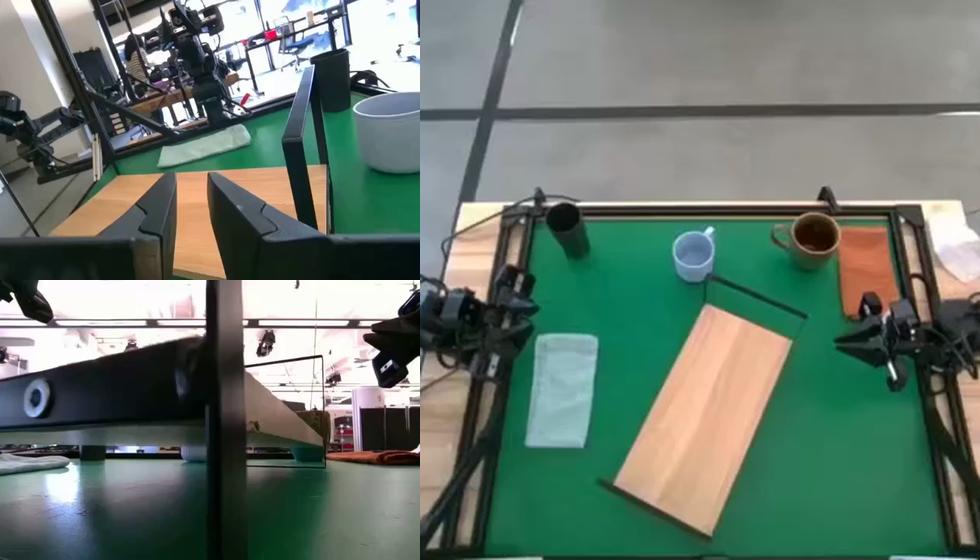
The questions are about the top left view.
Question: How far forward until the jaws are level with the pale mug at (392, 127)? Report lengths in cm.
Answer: 20.9 cm

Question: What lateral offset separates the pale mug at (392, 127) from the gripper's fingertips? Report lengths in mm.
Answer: Right 268 mm

